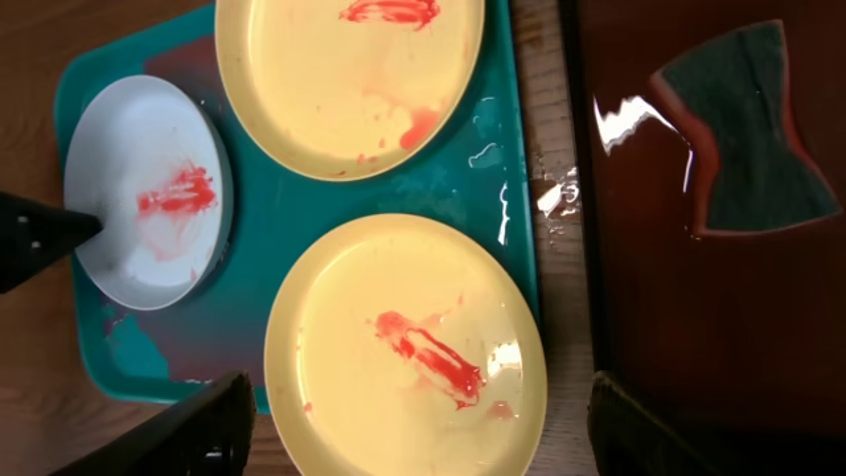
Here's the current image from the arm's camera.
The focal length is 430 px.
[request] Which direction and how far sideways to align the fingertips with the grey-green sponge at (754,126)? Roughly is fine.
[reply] 0.16 m to the right
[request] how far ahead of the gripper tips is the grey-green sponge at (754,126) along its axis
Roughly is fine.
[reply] 0.14 m
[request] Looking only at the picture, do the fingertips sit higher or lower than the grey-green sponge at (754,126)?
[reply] lower
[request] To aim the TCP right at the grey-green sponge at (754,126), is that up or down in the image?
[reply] up
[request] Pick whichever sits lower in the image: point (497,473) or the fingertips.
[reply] point (497,473)
